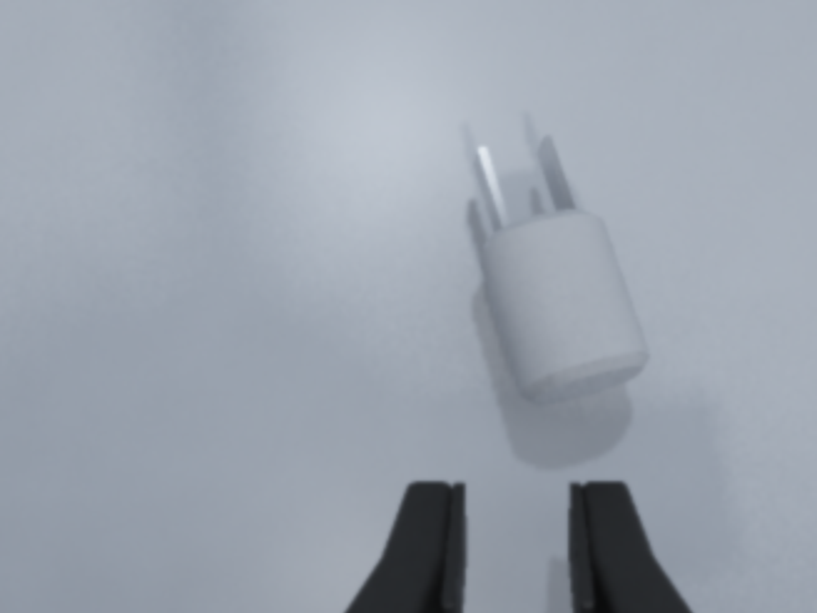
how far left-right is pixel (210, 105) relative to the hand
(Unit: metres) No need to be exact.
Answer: 0.06 metres to the left
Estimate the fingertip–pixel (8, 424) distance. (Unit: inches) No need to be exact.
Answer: around 3 inches
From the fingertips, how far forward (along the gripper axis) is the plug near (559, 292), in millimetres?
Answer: around 18 millimetres
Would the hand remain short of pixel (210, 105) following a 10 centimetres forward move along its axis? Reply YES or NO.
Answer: NO
